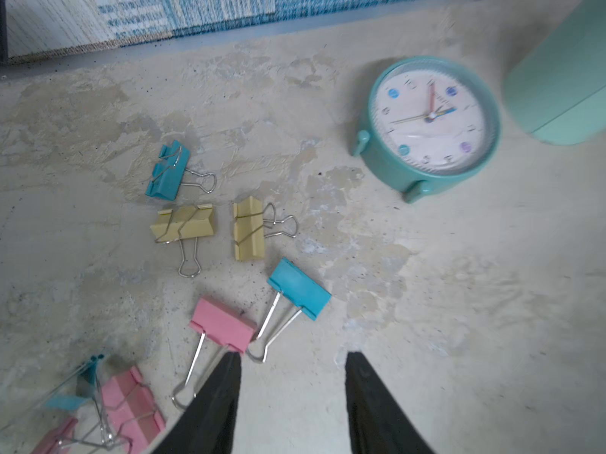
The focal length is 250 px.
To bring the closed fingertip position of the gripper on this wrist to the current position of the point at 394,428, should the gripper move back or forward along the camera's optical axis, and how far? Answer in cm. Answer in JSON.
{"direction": "back", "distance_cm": 3.2}

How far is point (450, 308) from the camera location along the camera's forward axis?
0.235 m

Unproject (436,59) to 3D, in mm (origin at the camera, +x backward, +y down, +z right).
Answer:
(-253, -156, 132)

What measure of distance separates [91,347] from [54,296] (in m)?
0.053

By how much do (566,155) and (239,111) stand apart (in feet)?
1.172

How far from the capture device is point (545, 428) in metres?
0.219

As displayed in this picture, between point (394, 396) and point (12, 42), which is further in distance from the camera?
point (12, 42)

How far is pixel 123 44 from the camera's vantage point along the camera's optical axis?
27.7cm

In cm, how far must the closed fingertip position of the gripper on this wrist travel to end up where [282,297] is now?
13.0

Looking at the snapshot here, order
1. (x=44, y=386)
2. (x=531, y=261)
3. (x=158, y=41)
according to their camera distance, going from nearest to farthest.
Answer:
1. (x=44, y=386)
2. (x=531, y=261)
3. (x=158, y=41)

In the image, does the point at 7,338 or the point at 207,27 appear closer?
the point at 7,338

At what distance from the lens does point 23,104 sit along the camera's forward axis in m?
0.248

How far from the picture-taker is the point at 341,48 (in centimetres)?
29.7

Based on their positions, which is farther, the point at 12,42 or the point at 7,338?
the point at 12,42

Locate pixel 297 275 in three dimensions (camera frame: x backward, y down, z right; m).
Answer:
(-0.213, 0.038, -0.006)

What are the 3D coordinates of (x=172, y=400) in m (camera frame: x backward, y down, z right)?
(-0.200, 0.127, -0.102)

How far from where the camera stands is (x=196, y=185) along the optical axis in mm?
242

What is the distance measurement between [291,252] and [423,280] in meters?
0.124

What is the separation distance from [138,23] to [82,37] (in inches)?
2.53

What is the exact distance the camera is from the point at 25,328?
0.661ft

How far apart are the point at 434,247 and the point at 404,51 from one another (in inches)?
8.71

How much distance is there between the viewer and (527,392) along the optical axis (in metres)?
0.224

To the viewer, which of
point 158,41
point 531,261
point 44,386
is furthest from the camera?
point 158,41

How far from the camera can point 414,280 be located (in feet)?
0.782

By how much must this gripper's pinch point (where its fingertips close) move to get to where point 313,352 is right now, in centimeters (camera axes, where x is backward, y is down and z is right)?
(-12.0, 5.1, 1.1)

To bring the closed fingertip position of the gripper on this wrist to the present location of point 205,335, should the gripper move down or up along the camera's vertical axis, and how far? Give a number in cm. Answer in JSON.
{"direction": "down", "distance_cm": 3.6}

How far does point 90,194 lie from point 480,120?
375 mm
